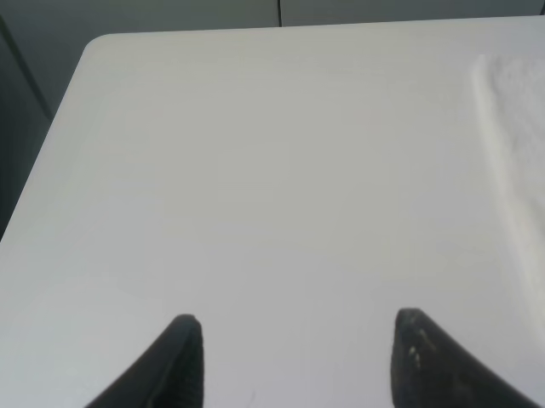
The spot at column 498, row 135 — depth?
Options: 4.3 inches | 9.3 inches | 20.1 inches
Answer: 20.1 inches
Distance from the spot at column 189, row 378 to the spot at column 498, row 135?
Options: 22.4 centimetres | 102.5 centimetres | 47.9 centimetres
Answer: 47.9 centimetres
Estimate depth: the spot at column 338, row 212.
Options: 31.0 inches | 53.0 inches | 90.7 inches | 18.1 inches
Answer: 18.1 inches
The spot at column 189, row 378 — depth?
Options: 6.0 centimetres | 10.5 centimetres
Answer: 10.5 centimetres
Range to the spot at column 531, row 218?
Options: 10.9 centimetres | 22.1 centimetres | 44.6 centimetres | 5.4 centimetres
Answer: 44.6 centimetres
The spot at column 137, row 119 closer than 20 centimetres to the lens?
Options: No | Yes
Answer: No
